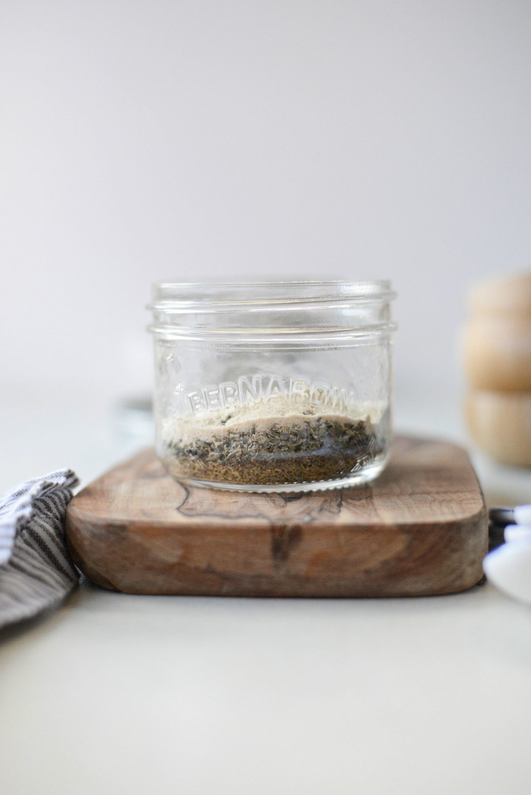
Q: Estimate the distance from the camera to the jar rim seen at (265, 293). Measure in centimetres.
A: Roughly 39.5 centimetres.
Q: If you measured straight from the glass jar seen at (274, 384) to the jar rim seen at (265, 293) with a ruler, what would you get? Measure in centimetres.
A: Roughly 3.2 centimetres.
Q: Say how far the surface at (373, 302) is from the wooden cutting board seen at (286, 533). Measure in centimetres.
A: Roughly 10.3 centimetres.
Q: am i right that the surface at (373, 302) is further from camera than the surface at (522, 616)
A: Yes.
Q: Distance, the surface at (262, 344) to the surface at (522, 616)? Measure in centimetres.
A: Roughly 12.9 centimetres.
